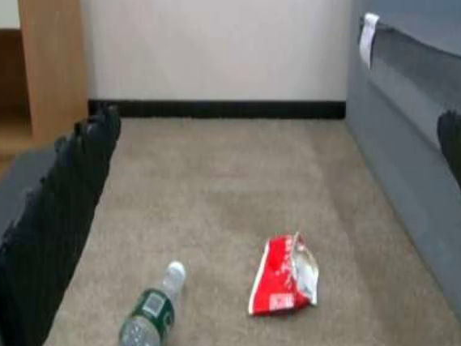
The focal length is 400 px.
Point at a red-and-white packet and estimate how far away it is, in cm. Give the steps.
Location: (284, 275)
Endpoints: (256, 274), (318, 274)
Apparent size = 318 - 256 = 62 px
Real size ~ 10.8 cm
Distance = focal length * real size / apparent size = 400 * 10.8 / 62 = 69.7 cm
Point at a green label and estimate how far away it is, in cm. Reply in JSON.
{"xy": [151, 318], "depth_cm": 51.0}
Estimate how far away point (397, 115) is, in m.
0.830
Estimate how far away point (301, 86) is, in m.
1.317
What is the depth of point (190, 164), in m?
1.038
